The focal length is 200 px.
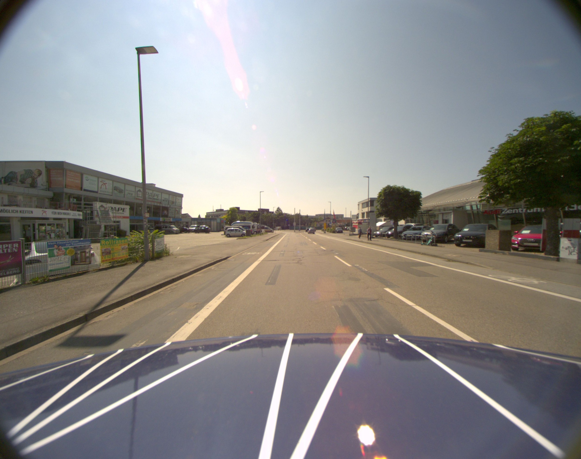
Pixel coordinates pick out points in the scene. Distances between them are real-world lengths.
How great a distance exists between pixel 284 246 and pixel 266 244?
378cm

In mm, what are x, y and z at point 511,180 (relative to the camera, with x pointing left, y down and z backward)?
(-10066, -2347, -9322)

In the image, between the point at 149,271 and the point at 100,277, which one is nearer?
the point at 100,277

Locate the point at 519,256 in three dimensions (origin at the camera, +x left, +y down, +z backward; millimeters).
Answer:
(-11293, 1230, -10114)

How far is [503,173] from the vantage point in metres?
10.0

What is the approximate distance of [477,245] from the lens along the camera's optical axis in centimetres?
1439

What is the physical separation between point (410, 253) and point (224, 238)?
2670 cm

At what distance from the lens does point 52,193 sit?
27.9m

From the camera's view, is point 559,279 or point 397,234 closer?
point 559,279

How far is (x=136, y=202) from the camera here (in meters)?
44.3

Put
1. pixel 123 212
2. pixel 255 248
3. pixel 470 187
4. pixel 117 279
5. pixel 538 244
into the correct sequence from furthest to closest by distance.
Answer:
pixel 123 212, pixel 470 187, pixel 255 248, pixel 538 244, pixel 117 279

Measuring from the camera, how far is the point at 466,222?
2343 cm

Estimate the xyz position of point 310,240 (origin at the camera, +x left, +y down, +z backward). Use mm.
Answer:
(-2365, 1094, -25234)

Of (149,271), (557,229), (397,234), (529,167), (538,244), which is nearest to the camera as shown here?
(149,271)

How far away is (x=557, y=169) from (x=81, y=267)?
17664 millimetres

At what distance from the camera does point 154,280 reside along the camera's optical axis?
642 centimetres

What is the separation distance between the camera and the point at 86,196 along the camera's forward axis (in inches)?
1319

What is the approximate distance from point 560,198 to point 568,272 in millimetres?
3300

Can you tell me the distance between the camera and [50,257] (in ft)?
18.7

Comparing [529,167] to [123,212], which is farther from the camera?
[123,212]

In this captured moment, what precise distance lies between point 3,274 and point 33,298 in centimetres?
106

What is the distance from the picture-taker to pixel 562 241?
847 cm

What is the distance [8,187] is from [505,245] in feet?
153
